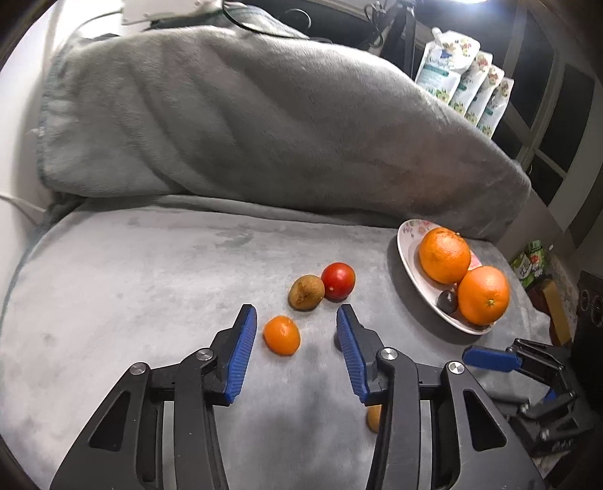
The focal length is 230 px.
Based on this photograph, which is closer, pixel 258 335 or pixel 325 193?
pixel 258 335

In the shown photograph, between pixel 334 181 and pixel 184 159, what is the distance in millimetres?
159

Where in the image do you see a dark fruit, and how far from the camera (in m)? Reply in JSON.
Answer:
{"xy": [447, 302], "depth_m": 0.212}

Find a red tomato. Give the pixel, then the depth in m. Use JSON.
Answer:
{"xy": [338, 281], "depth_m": 0.191}

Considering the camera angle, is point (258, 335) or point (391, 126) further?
point (391, 126)

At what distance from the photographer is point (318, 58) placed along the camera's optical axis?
147 millimetres

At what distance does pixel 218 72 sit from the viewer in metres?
0.142

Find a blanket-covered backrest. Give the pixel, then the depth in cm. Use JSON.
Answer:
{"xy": [264, 132], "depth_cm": 18.9}

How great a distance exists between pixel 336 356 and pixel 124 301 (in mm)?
174

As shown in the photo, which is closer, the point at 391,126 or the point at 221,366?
the point at 221,366

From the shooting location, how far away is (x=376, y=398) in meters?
0.065

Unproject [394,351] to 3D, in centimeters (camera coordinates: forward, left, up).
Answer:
(7.7, -3.7, -3.9)

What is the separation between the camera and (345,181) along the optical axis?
0.788 feet

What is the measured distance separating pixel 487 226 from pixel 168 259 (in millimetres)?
552

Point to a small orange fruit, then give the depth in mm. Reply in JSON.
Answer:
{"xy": [282, 336], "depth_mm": 151}

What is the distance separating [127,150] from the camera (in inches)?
6.80

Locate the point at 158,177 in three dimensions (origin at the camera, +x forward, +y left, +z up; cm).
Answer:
(20.5, 14.7, 7.7)

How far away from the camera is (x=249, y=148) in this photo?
200 mm

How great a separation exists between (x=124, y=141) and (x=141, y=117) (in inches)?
1.28

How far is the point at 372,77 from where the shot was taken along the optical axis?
6.44 inches

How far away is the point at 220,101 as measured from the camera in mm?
161

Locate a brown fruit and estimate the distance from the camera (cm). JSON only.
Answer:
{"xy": [306, 292], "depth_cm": 17.7}
